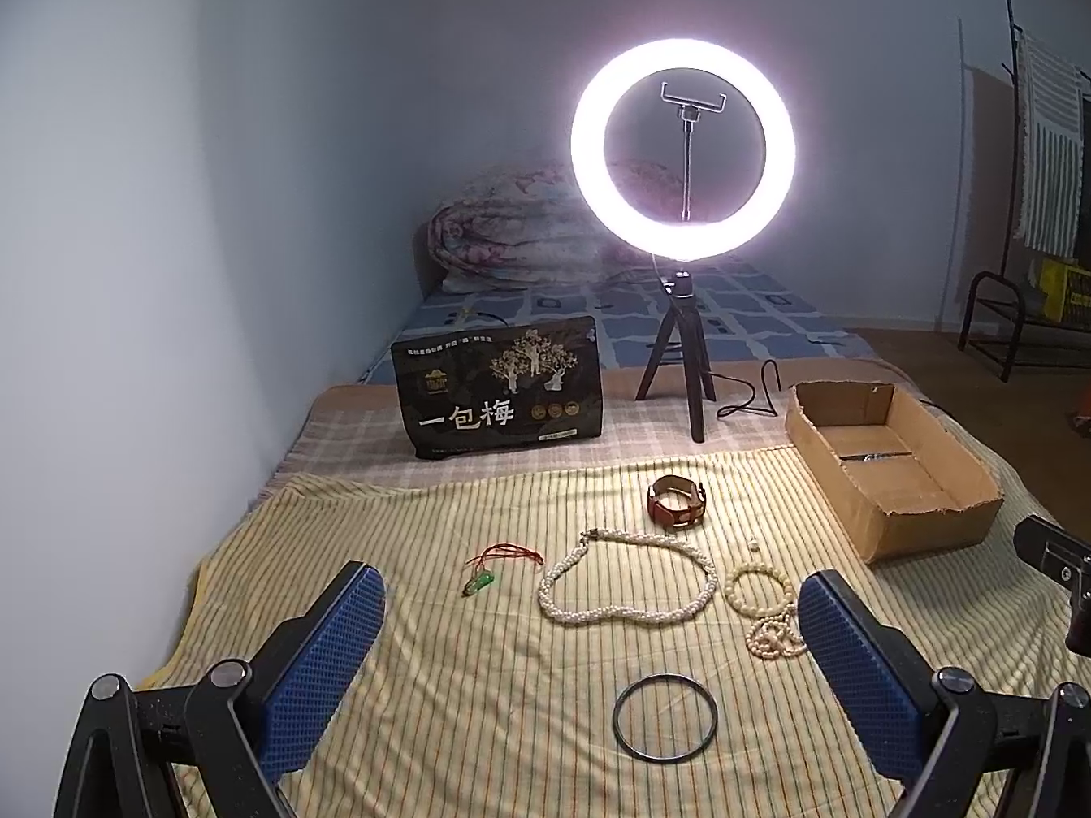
To reach the yellow striped cloth seen at (439, 767), the brown watch seen at (676, 500) would have to move horizontally in the image, toward the left.
The tripod seen at (685, 329) lies, in relation to the yellow striped cloth seen at (439, 767), on the right side of it in the image.
depth from camera, the brown watch seen at (676, 500) vs the yellow striped cloth seen at (439, 767): farther
Vertical direction in the photo, the yellow striped cloth seen at (439, 767) to the black printed bag seen at (498, 395): up.
Carrying the black printed bag seen at (498, 395) to the tripod seen at (685, 329) means a horizontal move to the right in the frame.
toward the tripod seen at (685, 329), the camera-relative depth direction for the yellow striped cloth seen at (439, 767): farther
The answer for where the tripod seen at (685, 329) is vertically in the image relative to the yellow striped cloth seen at (439, 767) is up.
the on-screen vertical direction for getting the brown watch seen at (676, 500) to the yellow striped cloth seen at (439, 767) is down
